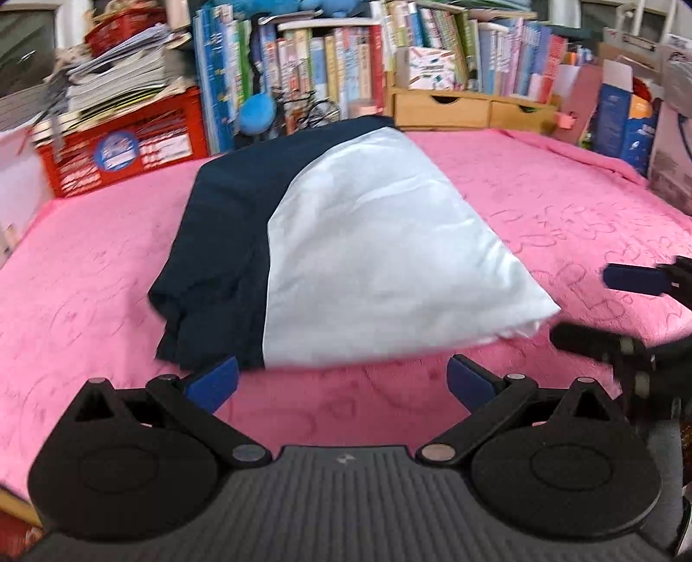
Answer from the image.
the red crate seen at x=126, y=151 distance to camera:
46.4 cm
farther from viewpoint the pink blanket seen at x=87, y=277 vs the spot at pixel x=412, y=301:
the pink blanket seen at x=87, y=277
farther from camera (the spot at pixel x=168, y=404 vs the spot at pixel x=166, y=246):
the spot at pixel x=166, y=246
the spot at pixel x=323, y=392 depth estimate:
16.8 cm
